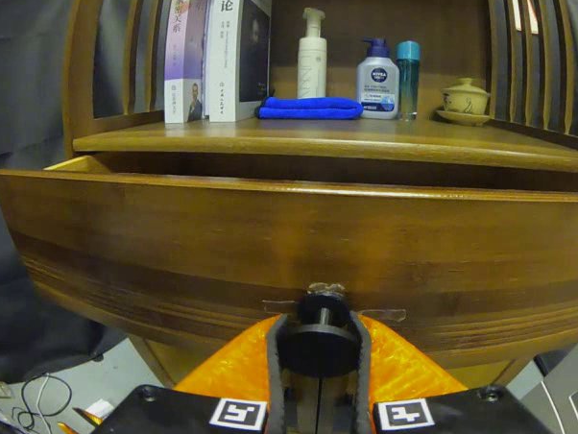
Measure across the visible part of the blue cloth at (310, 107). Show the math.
Real span ≈ 13.2 cm
Edge pixels: (260, 107), (362, 108)
Apparent span = √((362 - 260)² + (108 - 107)²) = 102 px
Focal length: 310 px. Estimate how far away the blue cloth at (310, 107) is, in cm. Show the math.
Distance = focal length · real span / apparent span = 310 · 13.2 / 102 = 40.1 cm
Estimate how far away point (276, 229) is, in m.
0.147
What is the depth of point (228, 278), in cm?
15.7
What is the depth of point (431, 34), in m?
0.473
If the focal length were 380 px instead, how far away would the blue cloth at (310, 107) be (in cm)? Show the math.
Distance = focal length · real span / apparent span = 380 · 13.2 / 102 = 49.2 cm
